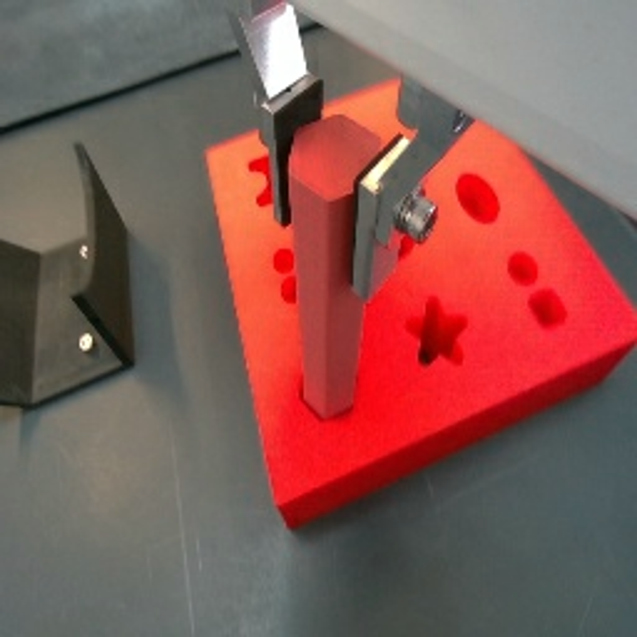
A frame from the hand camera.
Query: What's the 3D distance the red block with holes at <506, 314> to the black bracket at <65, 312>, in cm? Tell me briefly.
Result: That's roughly 33.2 centimeters.
